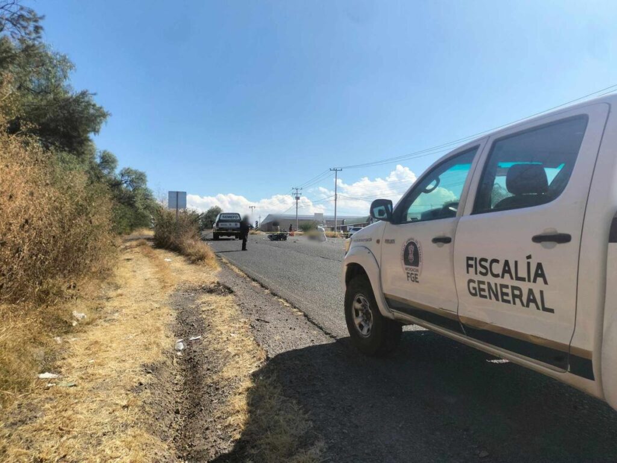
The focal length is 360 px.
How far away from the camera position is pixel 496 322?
237 cm

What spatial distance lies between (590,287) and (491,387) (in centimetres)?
192

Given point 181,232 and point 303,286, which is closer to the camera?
point 303,286

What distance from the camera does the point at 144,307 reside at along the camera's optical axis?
6.46 m

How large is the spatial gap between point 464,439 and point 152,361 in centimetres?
318

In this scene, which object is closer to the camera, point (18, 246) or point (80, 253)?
point (18, 246)

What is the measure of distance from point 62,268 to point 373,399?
18.5 feet

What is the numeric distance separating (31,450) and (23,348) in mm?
1630

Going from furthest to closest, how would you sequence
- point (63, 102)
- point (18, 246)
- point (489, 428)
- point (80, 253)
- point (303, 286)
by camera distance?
point (63, 102) > point (303, 286) > point (80, 253) > point (18, 246) > point (489, 428)

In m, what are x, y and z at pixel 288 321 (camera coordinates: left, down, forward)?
(0.31, 1.40, 5.68)

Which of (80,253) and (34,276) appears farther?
(80,253)

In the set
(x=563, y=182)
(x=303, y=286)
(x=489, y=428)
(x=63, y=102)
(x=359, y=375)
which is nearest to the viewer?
(x=563, y=182)

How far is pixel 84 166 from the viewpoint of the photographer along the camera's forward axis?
812 inches

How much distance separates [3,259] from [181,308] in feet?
9.23

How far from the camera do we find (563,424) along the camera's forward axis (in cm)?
265

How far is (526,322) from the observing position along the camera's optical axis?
2150 millimetres

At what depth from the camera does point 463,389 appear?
3.26m

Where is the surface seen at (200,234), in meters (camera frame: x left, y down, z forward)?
(5.50, 0.14, 18.58)

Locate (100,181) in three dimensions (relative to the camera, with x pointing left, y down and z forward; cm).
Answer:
(675, -161, 1177)

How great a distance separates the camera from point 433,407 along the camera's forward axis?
2.97 meters

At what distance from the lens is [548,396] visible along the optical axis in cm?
307

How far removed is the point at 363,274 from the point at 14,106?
6.02 meters

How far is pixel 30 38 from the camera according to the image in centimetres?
1184
